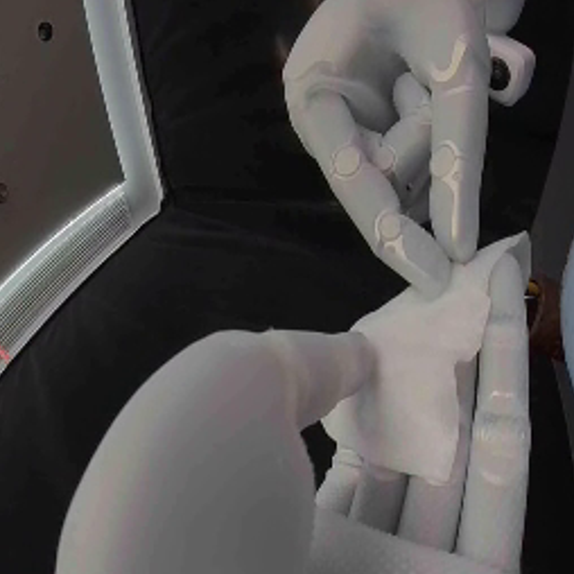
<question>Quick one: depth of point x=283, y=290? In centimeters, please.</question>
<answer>100</answer>
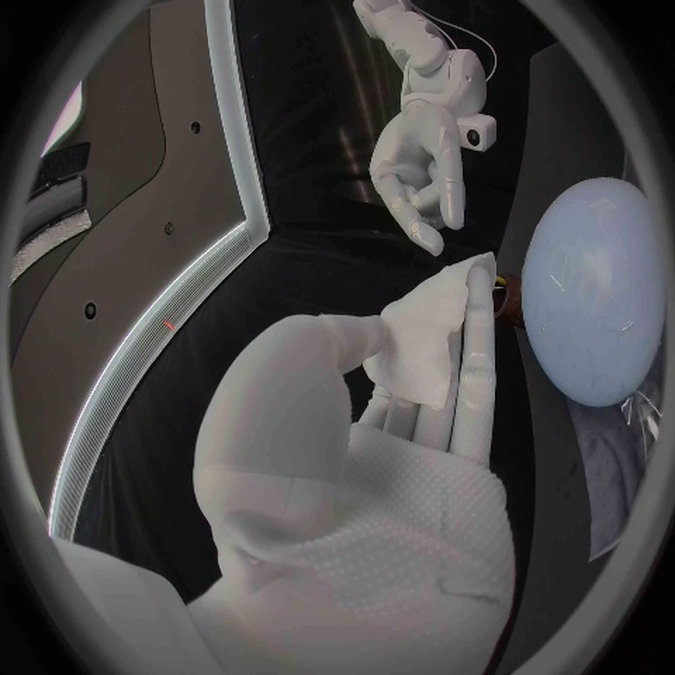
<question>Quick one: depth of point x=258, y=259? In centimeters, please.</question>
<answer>128</answer>
